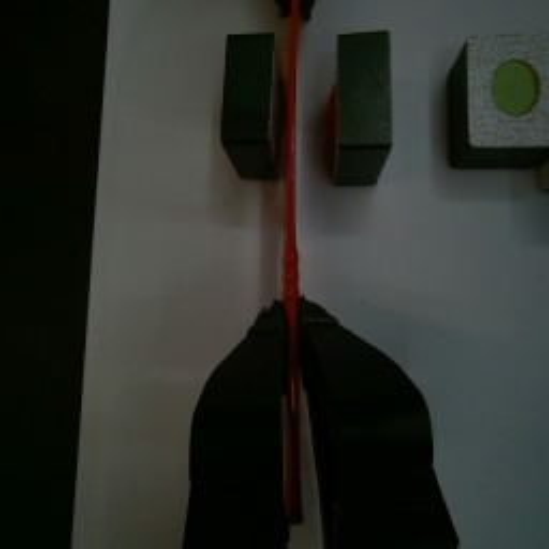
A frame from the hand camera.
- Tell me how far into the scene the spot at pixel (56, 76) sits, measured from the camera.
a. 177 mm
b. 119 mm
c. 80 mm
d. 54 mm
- a
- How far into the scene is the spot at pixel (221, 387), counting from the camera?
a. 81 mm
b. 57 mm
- a
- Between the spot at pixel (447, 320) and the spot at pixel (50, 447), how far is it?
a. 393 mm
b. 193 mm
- b
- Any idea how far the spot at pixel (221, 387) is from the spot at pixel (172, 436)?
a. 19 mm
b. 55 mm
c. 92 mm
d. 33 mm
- c
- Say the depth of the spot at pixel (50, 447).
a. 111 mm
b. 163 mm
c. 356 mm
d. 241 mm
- b
